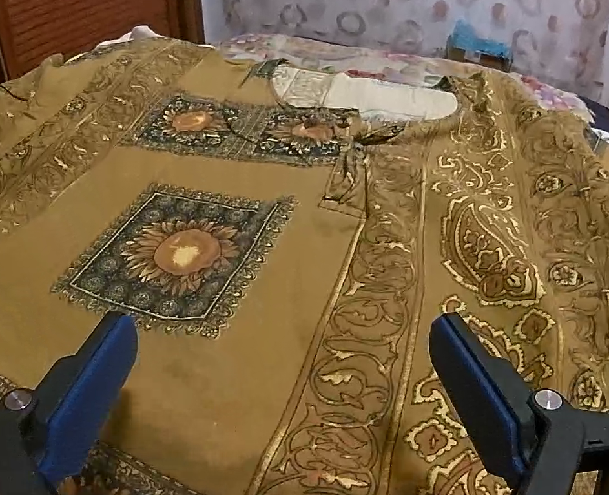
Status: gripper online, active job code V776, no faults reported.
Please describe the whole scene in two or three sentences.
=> A brown-gold garment with ornate floral and paisley patterns is spread out over what looks like a bed. Two gripper fingers with blue inner pads reach in from the lower left and lower right. Behind it are a floral fabric, a pale patterned wall and a reddish-brown slatted surface.
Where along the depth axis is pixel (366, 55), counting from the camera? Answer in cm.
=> 125.0 cm
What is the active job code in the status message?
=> The active job code is V776.
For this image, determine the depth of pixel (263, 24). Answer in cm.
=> 198.4 cm
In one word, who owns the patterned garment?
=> Unknown
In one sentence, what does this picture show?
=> It shows a patterned brown-gold garment laid out flat, with the two fingers of a gripper in front of it.
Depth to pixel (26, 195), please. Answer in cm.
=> 23.2 cm
